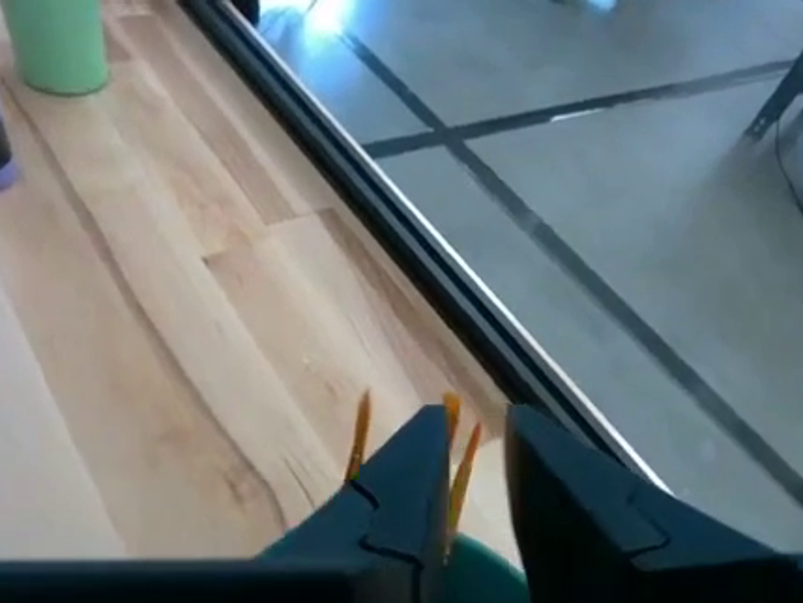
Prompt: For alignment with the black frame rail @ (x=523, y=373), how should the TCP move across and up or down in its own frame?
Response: Right by 3.6 cm / down by 7.4 cm.

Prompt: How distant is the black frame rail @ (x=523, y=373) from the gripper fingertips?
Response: 20.5 cm.

